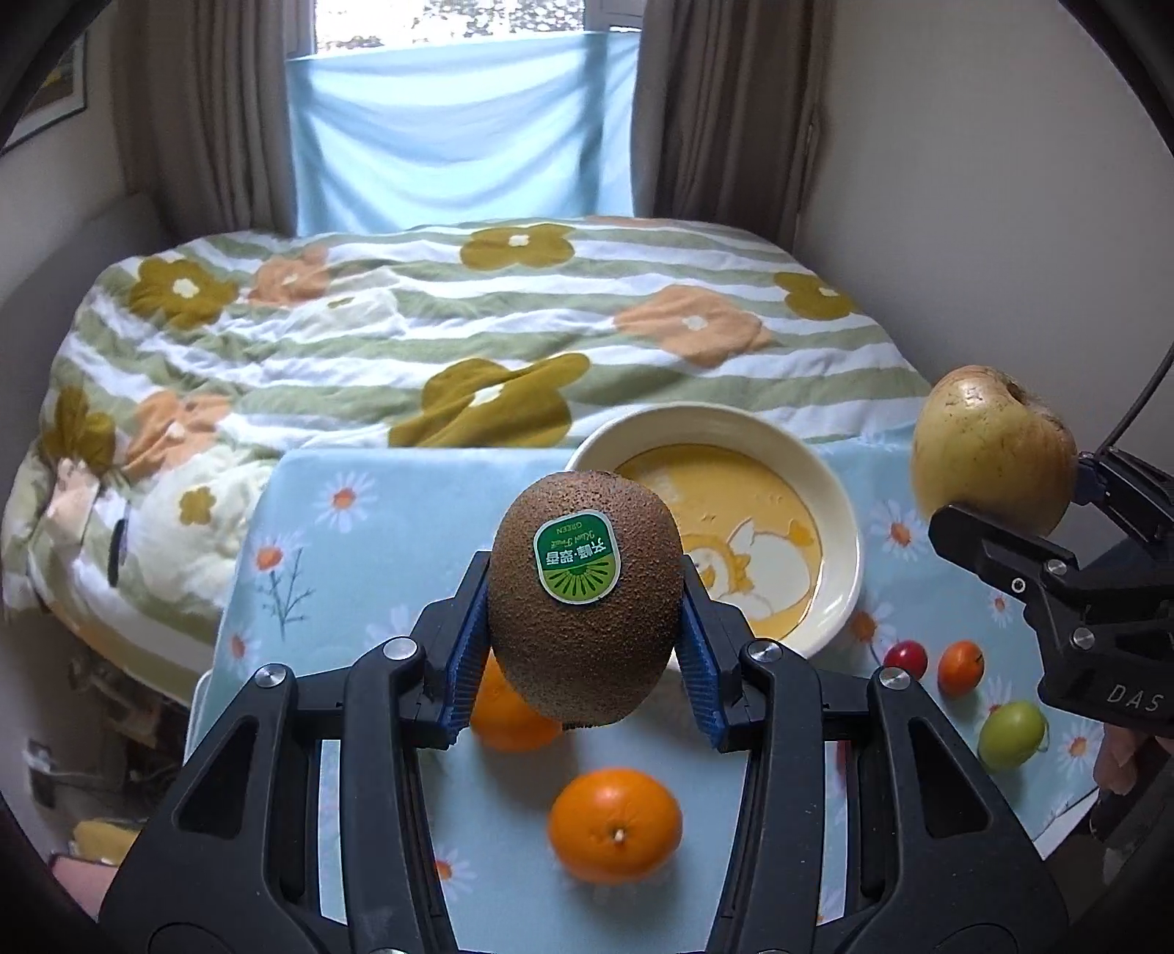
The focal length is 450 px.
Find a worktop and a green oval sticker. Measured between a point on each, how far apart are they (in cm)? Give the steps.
Worktop: at (353, 558), depth ≈ 26.3 cm
Green oval sticker: at (578, 562), depth ≈ 9.0 cm
Difference in the image plane ≈ 15.8 cm
Depth difference = 26.3 - 9.0 = 17.3 cm
Straight-line distance = sqrt(difference in the image plane^2 + depth difference^2) = sqrt(15.8^2 + 17.3^2) = 23.4 cm
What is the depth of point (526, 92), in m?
1.05
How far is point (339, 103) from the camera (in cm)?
92.1
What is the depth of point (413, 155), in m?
1.12
